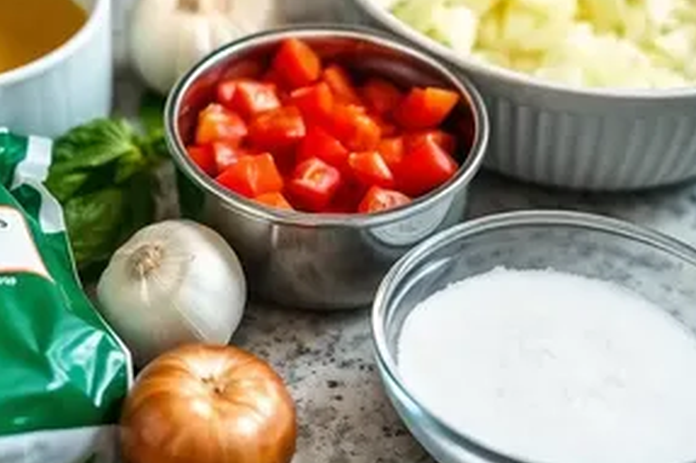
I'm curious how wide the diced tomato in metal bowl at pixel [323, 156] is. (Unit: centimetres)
Roughly 10.6cm
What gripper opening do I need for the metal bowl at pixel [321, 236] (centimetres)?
Roughly 9.7cm
